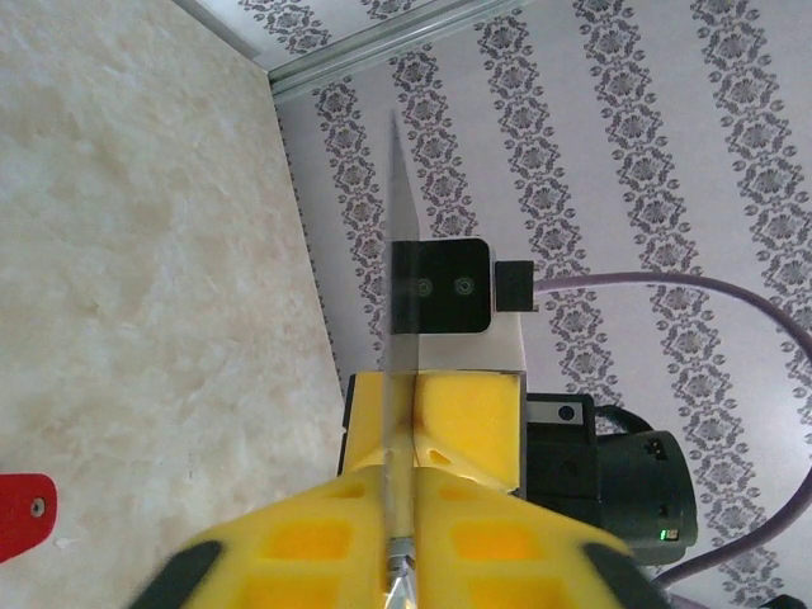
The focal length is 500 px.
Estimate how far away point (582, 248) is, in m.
0.684
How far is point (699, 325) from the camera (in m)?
0.644
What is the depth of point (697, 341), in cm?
64.5
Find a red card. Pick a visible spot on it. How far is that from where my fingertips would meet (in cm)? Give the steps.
Where the fingertips would meet: pixel (401, 490), depth ≈ 9.4 cm
Red card: pixel (27, 494), depth ≈ 26.4 cm
Forward = object depth − fingertip depth = 26.4 − 9.4 = 17.0 cm
Right of the fingertips ≈ -19.9 cm
Down from the fingertips ≈ 6.5 cm
Distance = √(forward² + right² + down²) = √(17.0² + (-19.9)² + 6.5²) = 27.0 cm
